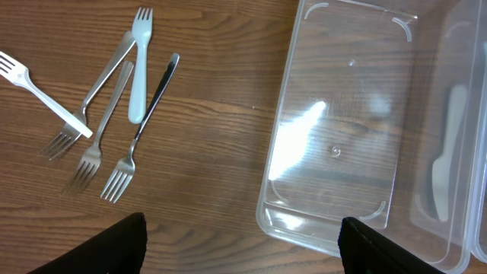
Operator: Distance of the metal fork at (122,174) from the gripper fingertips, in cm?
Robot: 26.0
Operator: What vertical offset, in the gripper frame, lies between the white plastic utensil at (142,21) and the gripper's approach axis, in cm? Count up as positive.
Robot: 6.7
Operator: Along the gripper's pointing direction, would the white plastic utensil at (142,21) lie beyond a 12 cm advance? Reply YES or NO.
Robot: YES
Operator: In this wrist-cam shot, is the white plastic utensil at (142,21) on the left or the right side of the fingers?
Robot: left
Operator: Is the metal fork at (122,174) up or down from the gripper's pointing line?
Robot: down
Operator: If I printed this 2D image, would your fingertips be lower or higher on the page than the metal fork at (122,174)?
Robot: lower
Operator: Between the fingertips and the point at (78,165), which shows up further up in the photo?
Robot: the point at (78,165)
